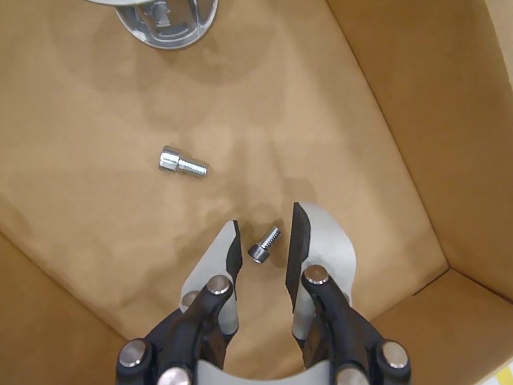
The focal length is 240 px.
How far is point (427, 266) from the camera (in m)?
0.169
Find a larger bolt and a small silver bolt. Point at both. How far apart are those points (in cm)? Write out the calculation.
Larger bolt: pixel (183, 166), depth ~ 12.0 cm
Small silver bolt: pixel (263, 246), depth ~ 13.9 cm
Gap in the image plane ~ 5.8 cm
Depth gap = 13.9 - 12.0 = 1.9 cm
Straight-line distance = sqrt(gap in the image plane**2 + depth gap**2) = sqrt(5.8**2 + 1.9**2) = 6.1 cm
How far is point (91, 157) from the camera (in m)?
0.116
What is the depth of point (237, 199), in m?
0.134
